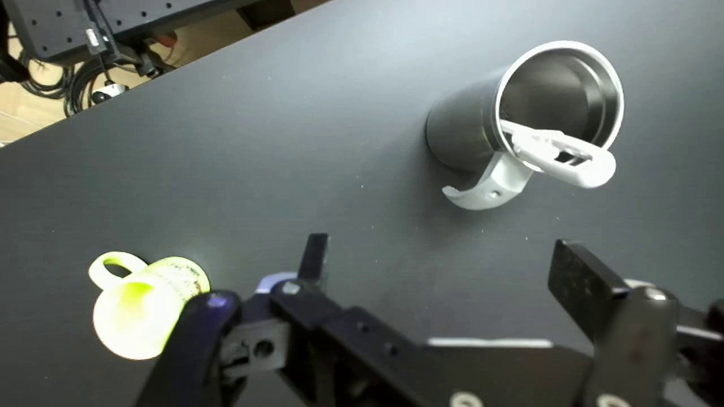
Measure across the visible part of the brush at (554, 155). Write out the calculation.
Actual size ≈ 2.5 cm
Edges: (547, 173), (563, 133)
Size in the image = sqrt((563 - 547)^2 + (173 - 133)^2) = 43 px
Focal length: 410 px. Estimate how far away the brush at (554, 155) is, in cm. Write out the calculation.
Depth = focal length * actual size / size in the image = 410 * 2.5 / 43 = 23.8 cm
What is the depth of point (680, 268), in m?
0.530
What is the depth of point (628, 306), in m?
0.105
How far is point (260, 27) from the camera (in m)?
1.186
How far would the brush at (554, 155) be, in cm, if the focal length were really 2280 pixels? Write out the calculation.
Depth = focal length * actual size / size in the image = 2280 * 2.5 / 43 = 132.6 cm
